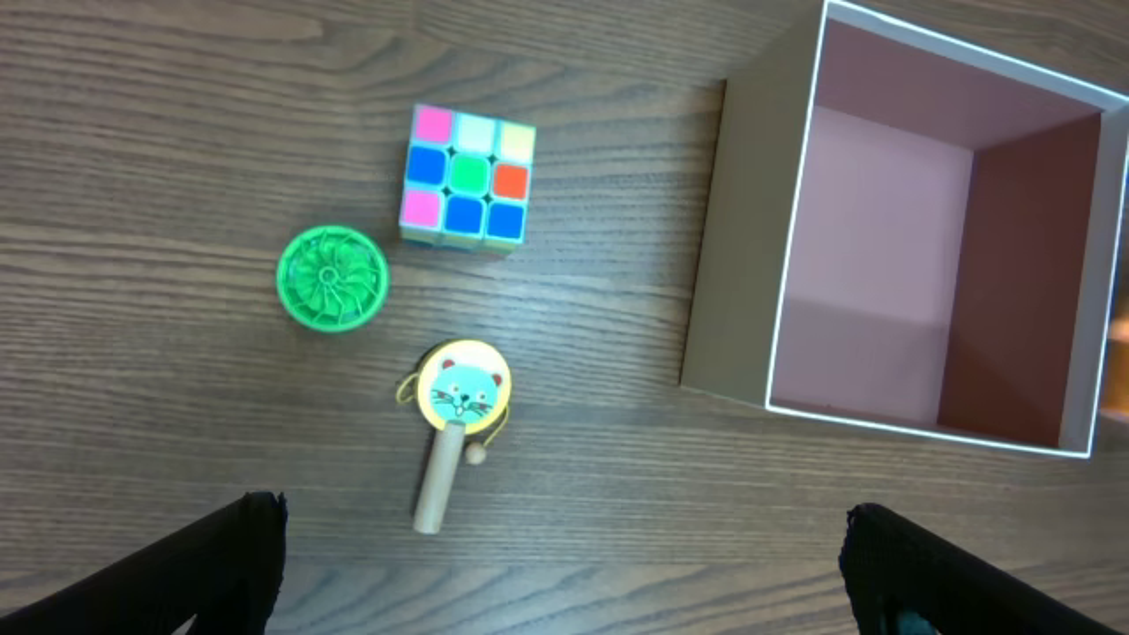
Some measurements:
Would it be wrong to say the green disc is in the right half of the picture? yes
For a person standing where the camera is and facing the same way, which hand, right or left, is nearer to the green disc? left
If the image were displayed upside down on a monitor, which of the green disc or the wooden cat-face rattle would a viewer see further up the screen? the wooden cat-face rattle
